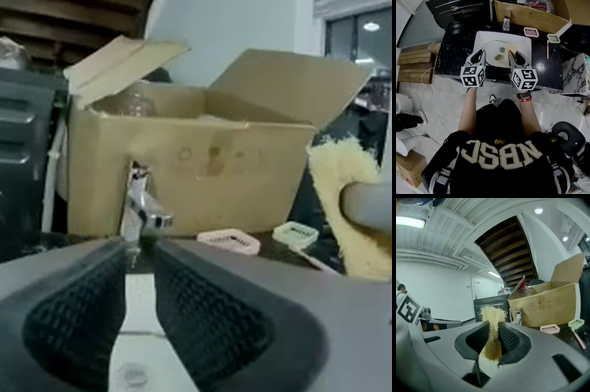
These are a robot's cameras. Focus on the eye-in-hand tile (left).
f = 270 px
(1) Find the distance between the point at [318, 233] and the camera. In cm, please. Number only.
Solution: 74.1
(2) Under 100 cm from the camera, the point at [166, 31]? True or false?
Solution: False.
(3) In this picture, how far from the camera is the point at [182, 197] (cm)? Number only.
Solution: 55.9
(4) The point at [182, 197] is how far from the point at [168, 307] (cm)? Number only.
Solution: 44.4
